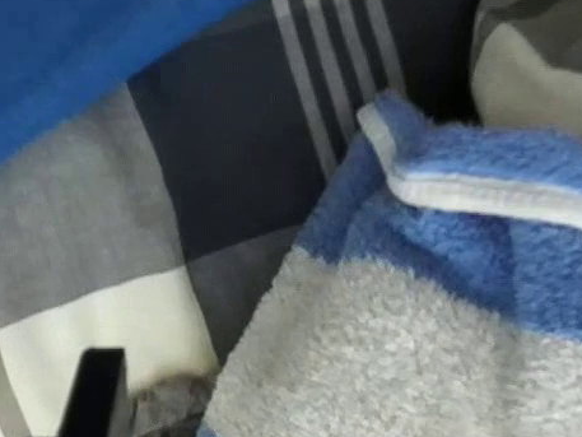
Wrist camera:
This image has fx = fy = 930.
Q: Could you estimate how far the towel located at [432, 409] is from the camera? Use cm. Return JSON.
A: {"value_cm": 25.5}
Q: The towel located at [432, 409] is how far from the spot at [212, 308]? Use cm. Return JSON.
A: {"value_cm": 9.4}
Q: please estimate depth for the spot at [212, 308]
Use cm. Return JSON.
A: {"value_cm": 31.9}
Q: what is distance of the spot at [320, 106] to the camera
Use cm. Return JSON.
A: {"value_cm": 31.6}
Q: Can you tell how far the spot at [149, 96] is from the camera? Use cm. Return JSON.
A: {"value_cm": 31.2}
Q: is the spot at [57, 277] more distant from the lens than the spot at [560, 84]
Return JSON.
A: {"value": true}
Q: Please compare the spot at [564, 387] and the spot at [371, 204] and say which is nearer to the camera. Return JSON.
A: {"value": "spot at [564, 387]"}
